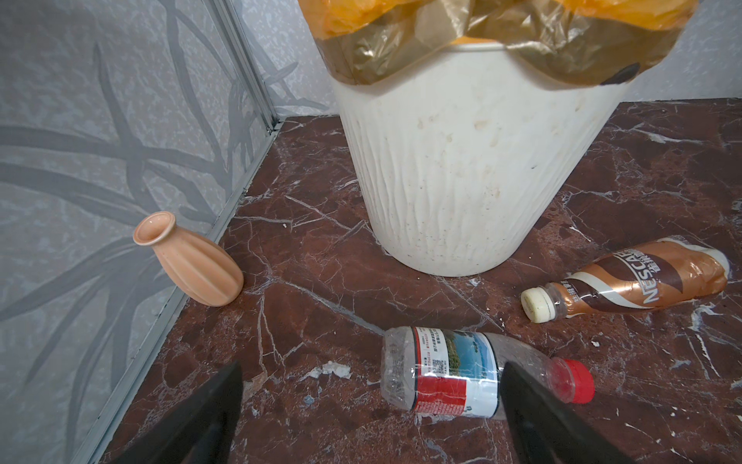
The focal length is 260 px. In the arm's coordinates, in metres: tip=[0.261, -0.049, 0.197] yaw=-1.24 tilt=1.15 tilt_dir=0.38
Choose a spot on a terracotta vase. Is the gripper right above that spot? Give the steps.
Terracotta vase: at (199, 266)
Going straight down, the gripper lands at: (388, 427)
Gap right in the image ≈ -0.194 m
Gap up in the image ≈ 0.129 m
Image right, in the arm's axes = (cos(yaw), sin(yaw)) = (cos(-1.24), sin(-1.24)) = (0.325, -0.946)
Image up, in the arm's axes = (-sin(yaw), cos(yaw)) = (0.946, 0.325)
Move = gap right · image right + gap up · image up = -0.194 · (0.325, -0.946) + 0.129 · (0.946, 0.325) = (0.059, 0.225) m
Goal = tip + move = (0.261, -0.049) + (0.059, 0.225) = (0.320, 0.176) m
Distance to move = √(0.059² + 0.225²) = 0.233 m
Lined up (within 0.02 m)? 0.233 ≥ 0.02, so no
